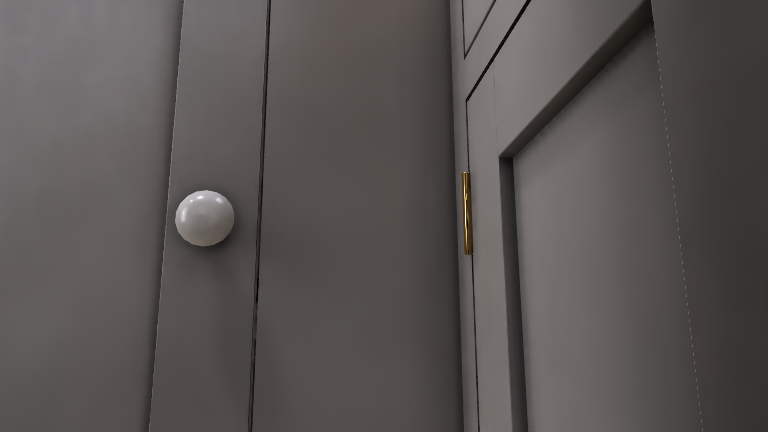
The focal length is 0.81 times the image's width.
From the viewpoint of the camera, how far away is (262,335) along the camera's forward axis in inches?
16.48

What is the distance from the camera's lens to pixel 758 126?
6.09 inches

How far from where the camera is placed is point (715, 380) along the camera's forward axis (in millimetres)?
168

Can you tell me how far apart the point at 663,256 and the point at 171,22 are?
0.40 m

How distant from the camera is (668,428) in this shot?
0.20 meters

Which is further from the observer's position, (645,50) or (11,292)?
(11,292)

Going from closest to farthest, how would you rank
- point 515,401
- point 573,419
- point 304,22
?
point 573,419
point 515,401
point 304,22

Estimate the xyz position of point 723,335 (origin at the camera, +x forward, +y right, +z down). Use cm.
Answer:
(16.5, 9.0, 3.2)

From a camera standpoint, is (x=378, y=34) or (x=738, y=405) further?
(x=378, y=34)

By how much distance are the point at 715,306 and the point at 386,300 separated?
0.926 feet

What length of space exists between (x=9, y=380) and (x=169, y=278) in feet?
0.38

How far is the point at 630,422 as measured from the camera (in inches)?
8.96

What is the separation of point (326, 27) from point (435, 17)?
8.7 cm

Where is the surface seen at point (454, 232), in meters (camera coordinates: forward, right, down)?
(0.453, 0.051, 0.012)

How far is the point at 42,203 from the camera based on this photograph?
0.43m

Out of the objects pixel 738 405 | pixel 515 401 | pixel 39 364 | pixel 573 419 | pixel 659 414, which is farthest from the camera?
pixel 39 364

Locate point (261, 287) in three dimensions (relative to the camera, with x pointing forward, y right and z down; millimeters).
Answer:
(426, -83, 49)

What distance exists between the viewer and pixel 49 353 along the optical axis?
407 mm

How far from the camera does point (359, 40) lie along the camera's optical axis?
0.48 m

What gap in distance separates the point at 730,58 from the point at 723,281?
2.33 inches

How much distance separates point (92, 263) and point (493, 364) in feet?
0.90

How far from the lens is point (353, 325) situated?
0.43 meters

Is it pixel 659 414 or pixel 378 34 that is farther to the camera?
pixel 378 34
